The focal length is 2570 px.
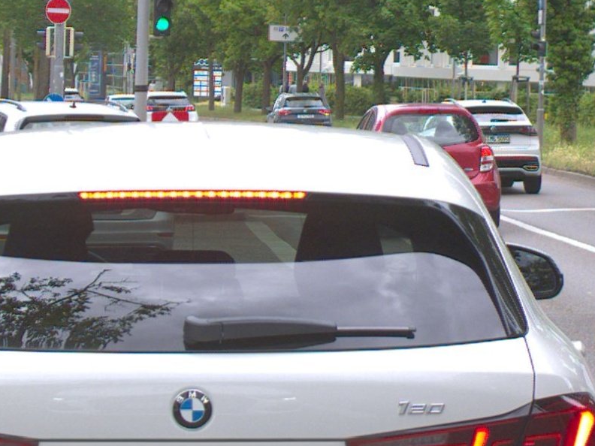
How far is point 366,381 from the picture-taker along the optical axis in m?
4.65

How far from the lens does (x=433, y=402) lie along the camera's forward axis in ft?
15.3

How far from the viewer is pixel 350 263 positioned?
4692 millimetres

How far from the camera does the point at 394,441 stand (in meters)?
4.65

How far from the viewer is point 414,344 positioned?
4.78 meters

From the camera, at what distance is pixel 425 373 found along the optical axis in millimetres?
4666

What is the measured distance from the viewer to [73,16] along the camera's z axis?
185 ft

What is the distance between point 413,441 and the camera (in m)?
4.65
